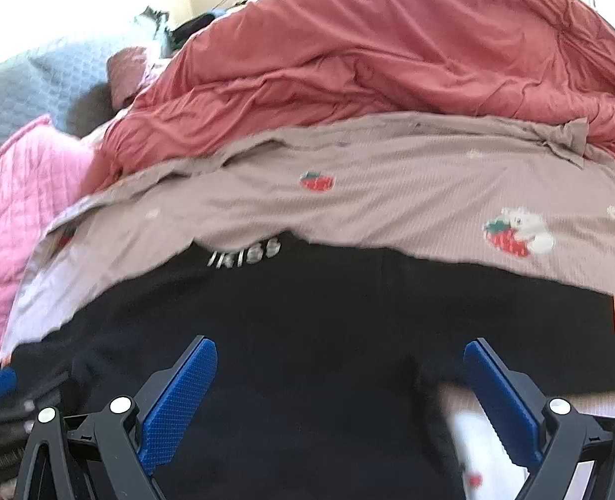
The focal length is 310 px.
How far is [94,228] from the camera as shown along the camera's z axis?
514 mm

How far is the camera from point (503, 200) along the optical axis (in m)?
0.356

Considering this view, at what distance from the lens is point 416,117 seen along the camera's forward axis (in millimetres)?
501

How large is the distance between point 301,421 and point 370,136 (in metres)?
0.480

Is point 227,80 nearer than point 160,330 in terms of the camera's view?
No

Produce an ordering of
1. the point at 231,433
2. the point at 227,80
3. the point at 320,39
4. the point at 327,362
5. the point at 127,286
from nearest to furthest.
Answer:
1. the point at 231,433
2. the point at 327,362
3. the point at 127,286
4. the point at 320,39
5. the point at 227,80

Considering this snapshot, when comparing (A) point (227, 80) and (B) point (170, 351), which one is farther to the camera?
(A) point (227, 80)

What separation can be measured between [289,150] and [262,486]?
52.2cm

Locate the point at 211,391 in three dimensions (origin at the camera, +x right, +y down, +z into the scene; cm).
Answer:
(-9.1, 12.8, 25.1)

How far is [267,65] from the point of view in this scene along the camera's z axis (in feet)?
1.827

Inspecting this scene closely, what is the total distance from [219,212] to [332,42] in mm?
400

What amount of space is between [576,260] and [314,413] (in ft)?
1.098

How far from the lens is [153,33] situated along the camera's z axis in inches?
49.67

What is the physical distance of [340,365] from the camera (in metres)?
0.249

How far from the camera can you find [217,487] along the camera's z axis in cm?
18.0

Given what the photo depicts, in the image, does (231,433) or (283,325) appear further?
(283,325)

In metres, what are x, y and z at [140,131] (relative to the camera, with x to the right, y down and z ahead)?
(-0.408, -0.283, 0.619)

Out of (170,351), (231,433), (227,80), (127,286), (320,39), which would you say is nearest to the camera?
(231,433)

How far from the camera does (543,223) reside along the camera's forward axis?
30.3 centimetres

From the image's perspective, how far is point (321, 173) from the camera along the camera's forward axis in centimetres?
48.5

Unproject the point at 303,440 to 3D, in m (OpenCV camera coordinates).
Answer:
(-0.007, 0.148, 0.205)

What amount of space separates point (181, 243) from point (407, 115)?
446 mm

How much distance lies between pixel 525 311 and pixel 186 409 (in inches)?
11.35
